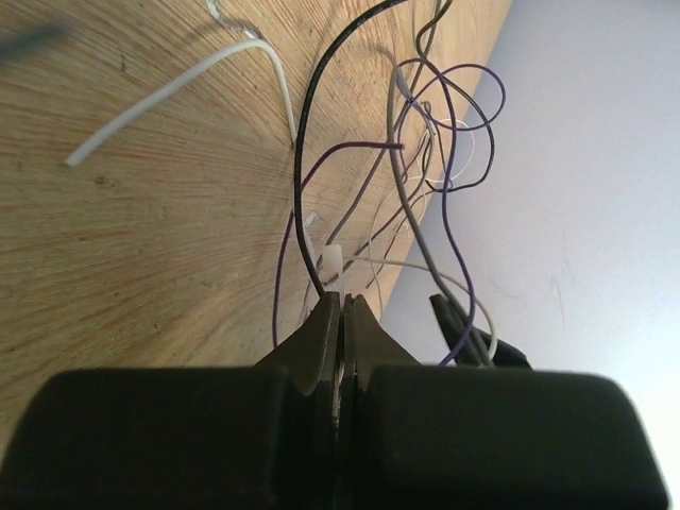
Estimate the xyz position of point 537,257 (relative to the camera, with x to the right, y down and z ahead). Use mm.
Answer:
(337, 2, 712)

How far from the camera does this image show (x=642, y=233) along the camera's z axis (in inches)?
25.89

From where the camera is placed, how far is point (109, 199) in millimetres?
88

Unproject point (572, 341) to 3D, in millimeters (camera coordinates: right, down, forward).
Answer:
(401, 147, 716)

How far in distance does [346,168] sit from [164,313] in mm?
133

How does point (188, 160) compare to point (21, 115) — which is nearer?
point (21, 115)

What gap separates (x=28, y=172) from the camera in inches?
2.77

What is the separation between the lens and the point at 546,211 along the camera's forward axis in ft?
2.282

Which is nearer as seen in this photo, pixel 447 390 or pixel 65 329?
pixel 447 390

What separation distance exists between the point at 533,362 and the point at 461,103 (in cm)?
47.4

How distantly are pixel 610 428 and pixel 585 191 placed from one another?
75.5 cm

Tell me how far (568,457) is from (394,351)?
0.061 m

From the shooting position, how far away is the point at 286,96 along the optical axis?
0.136 m

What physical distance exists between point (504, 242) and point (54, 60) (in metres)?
0.737

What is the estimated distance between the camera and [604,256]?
68.0 cm

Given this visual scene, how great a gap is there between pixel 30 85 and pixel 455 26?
1.110ft

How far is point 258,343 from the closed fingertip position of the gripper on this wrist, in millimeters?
82

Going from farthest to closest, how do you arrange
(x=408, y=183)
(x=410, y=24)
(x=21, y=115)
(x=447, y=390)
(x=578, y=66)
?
(x=578, y=66), (x=408, y=183), (x=410, y=24), (x=21, y=115), (x=447, y=390)

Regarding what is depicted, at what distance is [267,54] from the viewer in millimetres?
118

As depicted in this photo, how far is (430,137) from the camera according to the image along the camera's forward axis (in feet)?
1.386

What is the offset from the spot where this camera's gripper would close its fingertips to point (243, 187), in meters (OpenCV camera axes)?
(-0.026, -0.041, -0.013)

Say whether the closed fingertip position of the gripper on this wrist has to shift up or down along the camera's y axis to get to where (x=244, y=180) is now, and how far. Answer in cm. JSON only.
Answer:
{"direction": "up", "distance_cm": 4.3}

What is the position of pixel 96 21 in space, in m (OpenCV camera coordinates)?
(-0.042, -0.040, 0.070)

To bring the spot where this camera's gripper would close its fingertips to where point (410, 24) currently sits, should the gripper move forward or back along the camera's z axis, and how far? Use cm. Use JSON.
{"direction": "forward", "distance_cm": 7.6}

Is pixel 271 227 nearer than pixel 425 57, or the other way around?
pixel 271 227

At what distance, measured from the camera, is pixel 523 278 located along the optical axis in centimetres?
72.5

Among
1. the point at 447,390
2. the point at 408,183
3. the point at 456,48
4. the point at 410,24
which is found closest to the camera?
the point at 447,390
